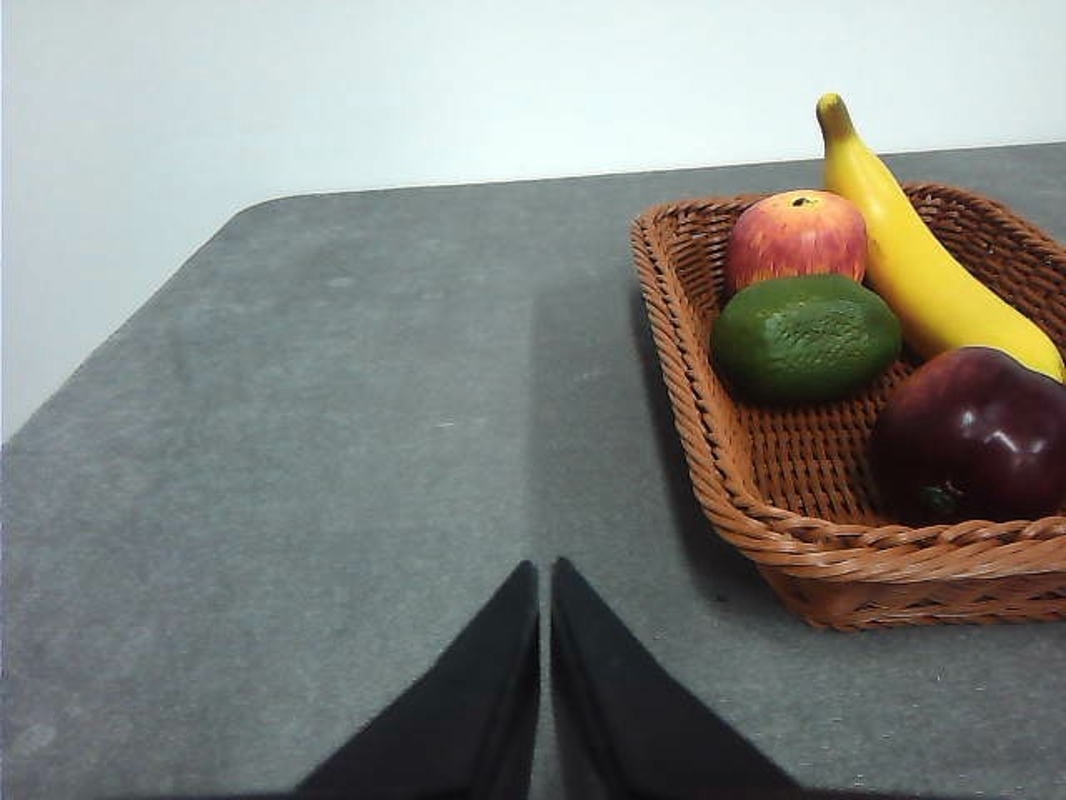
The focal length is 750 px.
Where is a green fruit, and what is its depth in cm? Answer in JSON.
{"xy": [808, 339], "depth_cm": 31.6}
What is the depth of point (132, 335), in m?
0.479
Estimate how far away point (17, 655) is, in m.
0.267
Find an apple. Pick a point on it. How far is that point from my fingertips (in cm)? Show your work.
Where the fingertips would meet: pixel (551, 582), depth ≈ 12.3 cm
Apple: pixel (798, 239), depth ≈ 36.2 cm
Ahead = object depth - fingertip depth = 36.2 - 12.3 = 23.9 cm
Right of the fingertips ≈ 12.0 cm
Down from the fingertips ≈ -10.7 cm
Distance = sqrt(ahead^2 + right^2 + down^2) = sqrt(23.9^2 + 12.0^2 + (-10.7)^2) = 28.8 cm
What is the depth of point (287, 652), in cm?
26.1
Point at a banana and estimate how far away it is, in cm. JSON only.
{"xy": [916, 250], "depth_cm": 37.1}
